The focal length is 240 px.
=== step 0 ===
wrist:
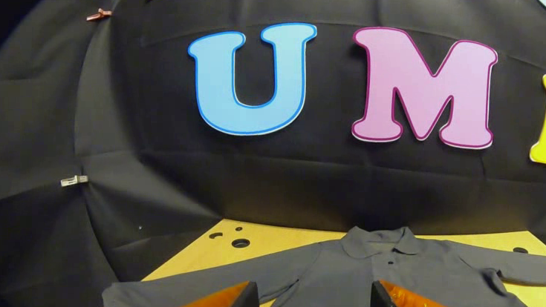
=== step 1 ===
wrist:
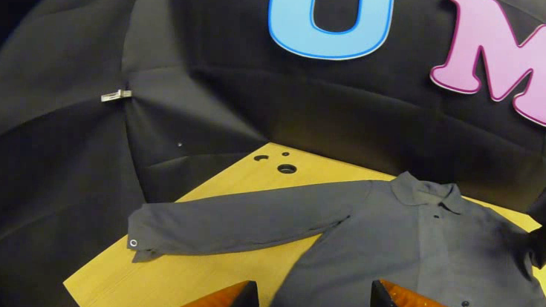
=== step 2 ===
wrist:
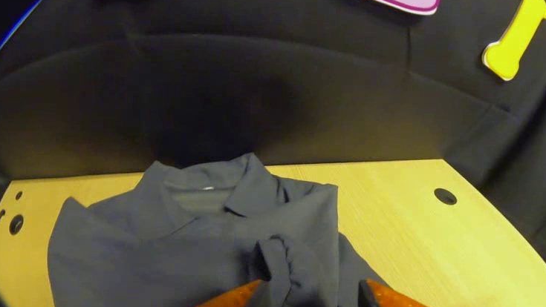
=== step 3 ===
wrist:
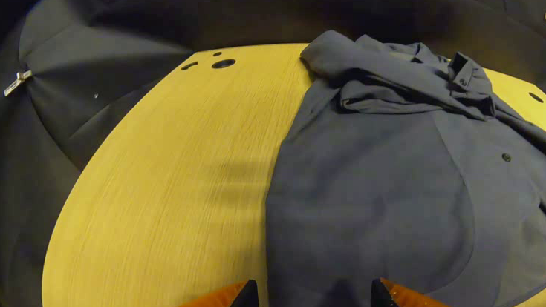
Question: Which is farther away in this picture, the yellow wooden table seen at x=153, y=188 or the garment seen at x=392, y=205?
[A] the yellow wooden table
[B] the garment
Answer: [A] the yellow wooden table

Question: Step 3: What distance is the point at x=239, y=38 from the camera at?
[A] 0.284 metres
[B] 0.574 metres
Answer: [B] 0.574 metres

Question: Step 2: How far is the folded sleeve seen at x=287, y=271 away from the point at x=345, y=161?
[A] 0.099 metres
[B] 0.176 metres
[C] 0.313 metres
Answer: [C] 0.313 metres

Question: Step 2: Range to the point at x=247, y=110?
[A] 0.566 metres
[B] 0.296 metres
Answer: [B] 0.296 metres

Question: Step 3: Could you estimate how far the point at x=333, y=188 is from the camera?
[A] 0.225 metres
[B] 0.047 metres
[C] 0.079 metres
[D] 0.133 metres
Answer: [A] 0.225 metres

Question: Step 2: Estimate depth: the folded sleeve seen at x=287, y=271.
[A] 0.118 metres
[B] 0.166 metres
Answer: [B] 0.166 metres

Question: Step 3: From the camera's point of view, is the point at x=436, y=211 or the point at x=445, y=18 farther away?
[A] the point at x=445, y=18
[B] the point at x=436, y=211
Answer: [A] the point at x=445, y=18

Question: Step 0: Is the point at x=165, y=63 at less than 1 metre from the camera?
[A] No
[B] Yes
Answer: [B] Yes

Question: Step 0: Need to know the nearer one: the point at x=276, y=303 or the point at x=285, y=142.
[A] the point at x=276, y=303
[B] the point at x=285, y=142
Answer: [A] the point at x=276, y=303

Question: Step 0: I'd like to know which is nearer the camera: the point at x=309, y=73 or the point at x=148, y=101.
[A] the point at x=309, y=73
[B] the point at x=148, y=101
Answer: [A] the point at x=309, y=73

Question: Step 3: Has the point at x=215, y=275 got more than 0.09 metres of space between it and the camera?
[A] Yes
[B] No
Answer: [A] Yes

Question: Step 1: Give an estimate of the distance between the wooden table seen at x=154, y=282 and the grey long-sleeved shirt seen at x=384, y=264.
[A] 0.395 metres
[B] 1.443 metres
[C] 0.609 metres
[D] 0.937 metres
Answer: [A] 0.395 metres

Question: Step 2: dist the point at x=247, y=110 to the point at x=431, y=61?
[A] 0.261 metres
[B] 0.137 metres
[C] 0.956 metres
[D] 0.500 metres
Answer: [A] 0.261 metres

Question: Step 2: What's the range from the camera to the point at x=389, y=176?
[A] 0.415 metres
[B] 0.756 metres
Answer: [A] 0.415 metres

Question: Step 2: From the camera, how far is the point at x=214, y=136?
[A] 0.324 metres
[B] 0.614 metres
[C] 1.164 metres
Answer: [A] 0.324 metres

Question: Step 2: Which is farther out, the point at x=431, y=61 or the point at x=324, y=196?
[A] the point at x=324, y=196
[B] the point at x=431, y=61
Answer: [A] the point at x=324, y=196

